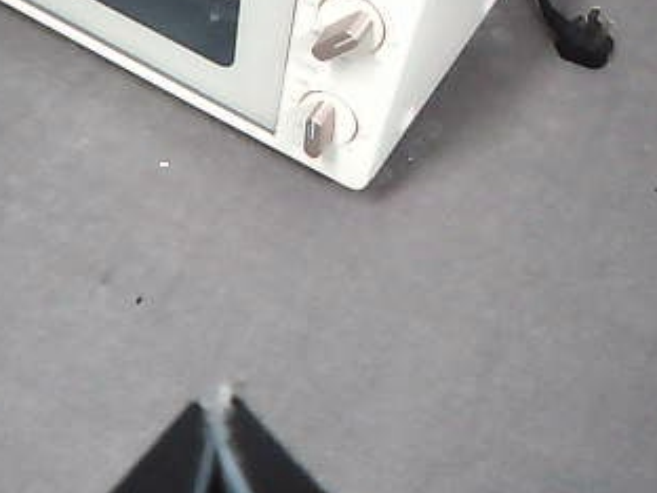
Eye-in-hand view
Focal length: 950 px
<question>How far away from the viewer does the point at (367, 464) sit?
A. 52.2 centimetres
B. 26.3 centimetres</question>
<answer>A</answer>
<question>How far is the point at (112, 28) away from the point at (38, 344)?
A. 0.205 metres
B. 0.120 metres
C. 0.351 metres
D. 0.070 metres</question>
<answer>A</answer>
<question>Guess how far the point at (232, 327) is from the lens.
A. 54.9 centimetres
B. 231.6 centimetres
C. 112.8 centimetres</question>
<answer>A</answer>
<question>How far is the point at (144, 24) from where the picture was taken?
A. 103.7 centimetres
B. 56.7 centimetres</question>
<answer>B</answer>
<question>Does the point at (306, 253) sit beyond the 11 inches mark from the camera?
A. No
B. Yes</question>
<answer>B</answer>
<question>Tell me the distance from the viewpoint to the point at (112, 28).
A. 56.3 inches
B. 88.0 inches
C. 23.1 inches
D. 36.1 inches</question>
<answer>C</answer>
